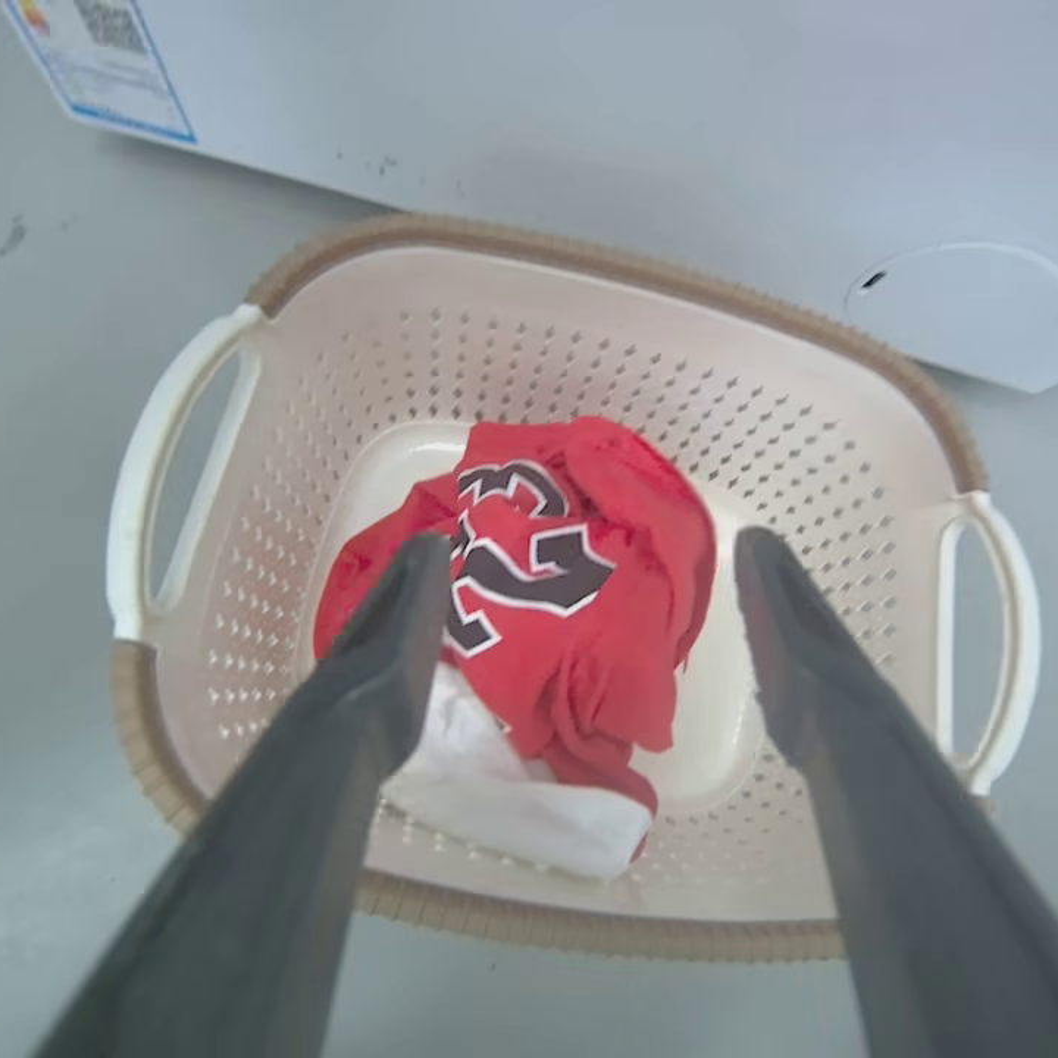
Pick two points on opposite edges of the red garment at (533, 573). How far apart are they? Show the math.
Actual size ≈ 14.7 cm
Opposite edges: (402, 506), (686, 652)
Apparent size = √((686 - 402)² + (652 - 506)²) = 319 px
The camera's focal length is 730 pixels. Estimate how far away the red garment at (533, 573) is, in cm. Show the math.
Distance = focal length × actual size / apparent size = 730 × 14.7 / 319 = 33.6 cm
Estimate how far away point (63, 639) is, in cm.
34.6
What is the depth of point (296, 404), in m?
0.29
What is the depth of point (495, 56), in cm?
30.6
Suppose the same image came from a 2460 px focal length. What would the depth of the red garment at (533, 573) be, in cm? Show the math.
Distance = focal length × actual size / apparent size = 2460 × 14.7 / 319 = 113.4 cm
